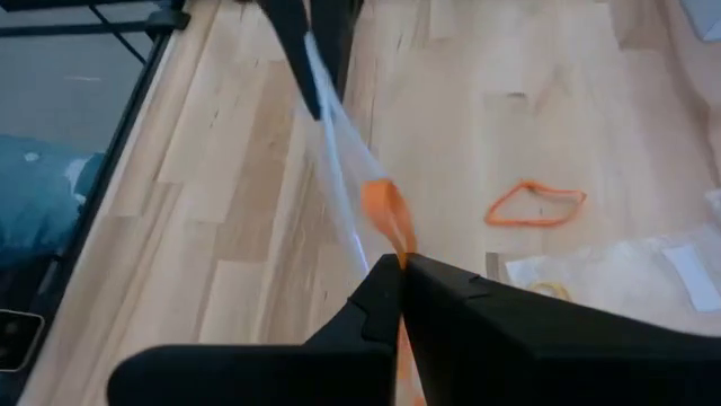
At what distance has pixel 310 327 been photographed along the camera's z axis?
28.0 centimetres

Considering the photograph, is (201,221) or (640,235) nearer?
(640,235)

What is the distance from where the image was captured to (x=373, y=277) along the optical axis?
0.09m

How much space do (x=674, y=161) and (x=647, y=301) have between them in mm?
122

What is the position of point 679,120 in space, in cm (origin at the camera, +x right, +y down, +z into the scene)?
(26.9, -7.3, 30.6)

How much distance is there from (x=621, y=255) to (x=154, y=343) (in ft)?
1.21

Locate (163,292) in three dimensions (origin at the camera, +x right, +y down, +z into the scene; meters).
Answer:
(-0.169, 0.074, 0.309)

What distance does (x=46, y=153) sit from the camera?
21.40 inches

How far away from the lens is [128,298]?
1.023 feet

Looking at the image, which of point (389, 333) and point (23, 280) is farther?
point (23, 280)

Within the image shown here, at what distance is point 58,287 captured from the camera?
1.062ft

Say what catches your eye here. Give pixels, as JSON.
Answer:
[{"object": "orange rubber band", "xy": [388, 214]}]

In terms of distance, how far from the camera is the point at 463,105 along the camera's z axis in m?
0.34

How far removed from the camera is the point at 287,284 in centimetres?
29.7

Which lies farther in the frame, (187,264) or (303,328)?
(187,264)

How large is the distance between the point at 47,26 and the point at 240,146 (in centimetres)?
190.2

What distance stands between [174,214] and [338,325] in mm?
326

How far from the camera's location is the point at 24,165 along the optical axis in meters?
0.53
